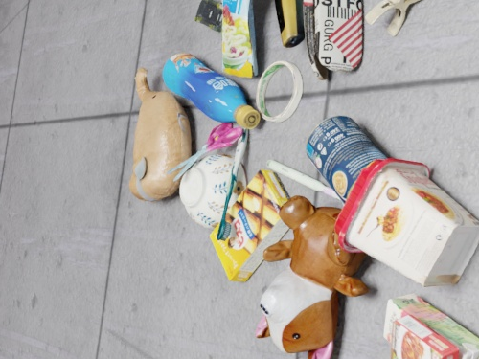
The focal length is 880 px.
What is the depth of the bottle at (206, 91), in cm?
130.0
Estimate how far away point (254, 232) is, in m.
1.20
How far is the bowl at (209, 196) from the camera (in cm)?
127.8
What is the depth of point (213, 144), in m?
1.27
